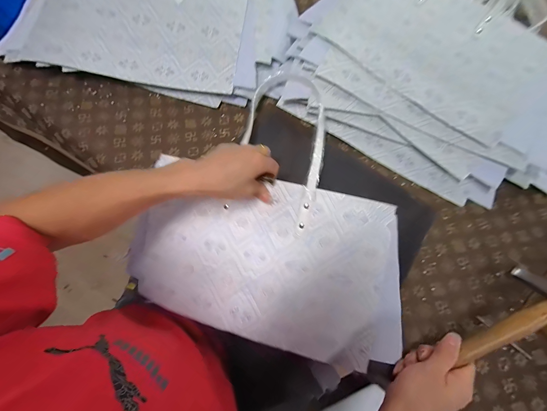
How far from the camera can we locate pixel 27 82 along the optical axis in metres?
0.490

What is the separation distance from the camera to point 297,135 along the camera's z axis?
0.503m

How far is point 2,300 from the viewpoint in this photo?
201 mm

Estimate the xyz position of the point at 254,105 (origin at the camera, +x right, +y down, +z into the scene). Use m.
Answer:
(-0.036, -0.194, 0.465)

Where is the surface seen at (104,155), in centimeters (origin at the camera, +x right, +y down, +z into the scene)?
(-32.6, -9.6, 46.3)

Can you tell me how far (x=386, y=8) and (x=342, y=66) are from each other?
164 millimetres

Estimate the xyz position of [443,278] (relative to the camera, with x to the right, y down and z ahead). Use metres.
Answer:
(0.303, 0.131, 0.429)

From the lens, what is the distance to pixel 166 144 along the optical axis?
48.0 centimetres

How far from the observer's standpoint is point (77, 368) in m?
0.202

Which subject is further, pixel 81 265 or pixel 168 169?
pixel 81 265

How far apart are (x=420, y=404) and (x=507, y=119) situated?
494 mm

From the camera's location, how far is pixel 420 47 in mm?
479

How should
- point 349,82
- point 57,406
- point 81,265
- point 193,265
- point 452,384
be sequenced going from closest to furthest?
1. point 57,406
2. point 452,384
3. point 193,265
4. point 349,82
5. point 81,265

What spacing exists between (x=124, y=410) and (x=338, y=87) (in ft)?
1.812

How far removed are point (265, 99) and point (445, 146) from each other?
37.1 centimetres

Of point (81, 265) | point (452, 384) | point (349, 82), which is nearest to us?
point (452, 384)

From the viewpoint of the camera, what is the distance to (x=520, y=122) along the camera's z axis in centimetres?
43.6

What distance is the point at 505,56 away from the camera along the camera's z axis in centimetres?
46.4

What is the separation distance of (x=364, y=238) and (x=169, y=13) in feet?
1.944

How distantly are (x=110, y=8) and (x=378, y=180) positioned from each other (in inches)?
25.09

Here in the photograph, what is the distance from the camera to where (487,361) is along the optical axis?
39.5 centimetres

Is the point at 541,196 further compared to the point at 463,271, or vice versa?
the point at 541,196
